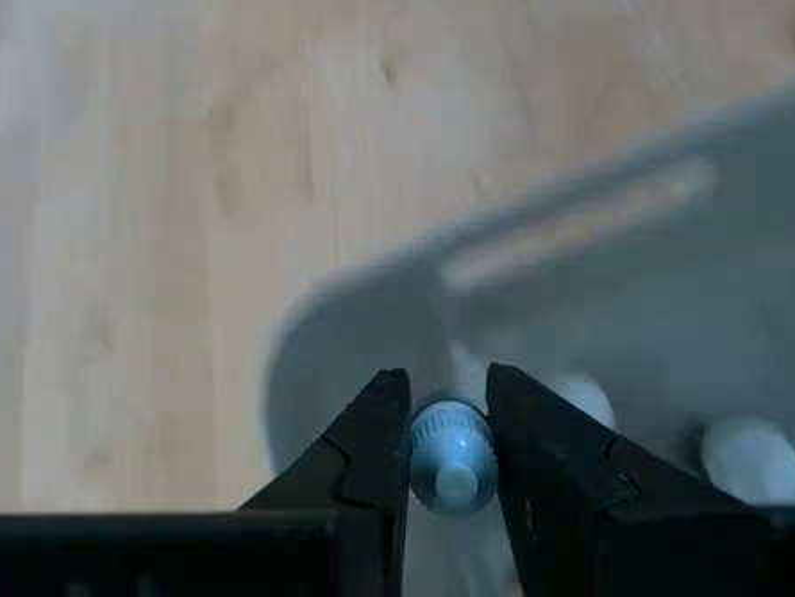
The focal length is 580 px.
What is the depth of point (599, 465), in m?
0.07
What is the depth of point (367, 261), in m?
0.20
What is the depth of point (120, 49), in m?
0.28
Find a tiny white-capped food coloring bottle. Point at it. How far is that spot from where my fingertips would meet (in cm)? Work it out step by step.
Where the fingertips would meet: pixel (442, 383), depth ≈ 11.0 cm
Tiny white-capped food coloring bottle: pixel (449, 451), depth ≈ 8.6 cm
Ahead = object depth - fingertip depth = 8.6 - 11.0 = -2.4 cm
Right of the fingertips ≈ -0.1 cm
Down from the fingertips ≈ 0.6 cm
Straight-line distance = √(ahead² + right² + down²) = √((-2.4)² + (-0.1)² + 0.6²) = 2.5 cm
